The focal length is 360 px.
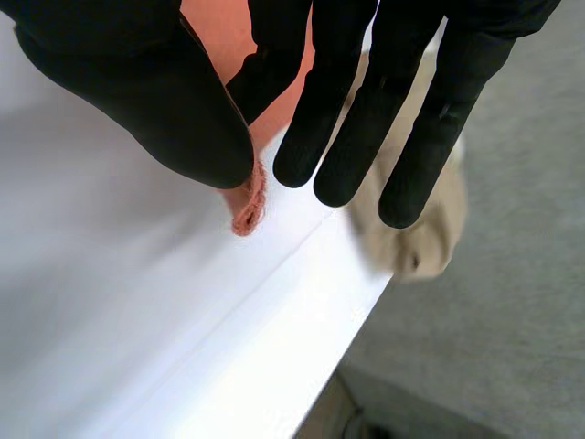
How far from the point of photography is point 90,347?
0.647ft

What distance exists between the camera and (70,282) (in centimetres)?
19.3

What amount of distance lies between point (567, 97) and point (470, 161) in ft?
0.613

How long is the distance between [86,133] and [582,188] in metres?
0.774

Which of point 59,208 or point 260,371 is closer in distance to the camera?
point 59,208

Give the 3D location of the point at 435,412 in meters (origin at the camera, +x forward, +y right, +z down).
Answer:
(1.212, 0.497, 0.667)

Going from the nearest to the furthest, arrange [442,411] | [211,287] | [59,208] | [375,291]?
[59,208] < [211,287] < [375,291] < [442,411]

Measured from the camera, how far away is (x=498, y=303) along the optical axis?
0.855 meters

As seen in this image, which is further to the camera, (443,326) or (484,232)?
(443,326)

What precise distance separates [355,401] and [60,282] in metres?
1.544

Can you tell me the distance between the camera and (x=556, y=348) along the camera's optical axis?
82.9cm

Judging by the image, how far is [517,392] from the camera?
0.962m

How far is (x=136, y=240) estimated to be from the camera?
0.219 metres

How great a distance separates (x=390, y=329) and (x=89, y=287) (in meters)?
1.068

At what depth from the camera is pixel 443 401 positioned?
45.49 inches

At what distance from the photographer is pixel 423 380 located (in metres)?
1.158

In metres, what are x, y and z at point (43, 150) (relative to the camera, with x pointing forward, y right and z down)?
(0.188, -0.130, -0.035)

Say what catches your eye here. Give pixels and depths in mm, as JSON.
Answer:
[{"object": "desk", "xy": [119, 302], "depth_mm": 209}]
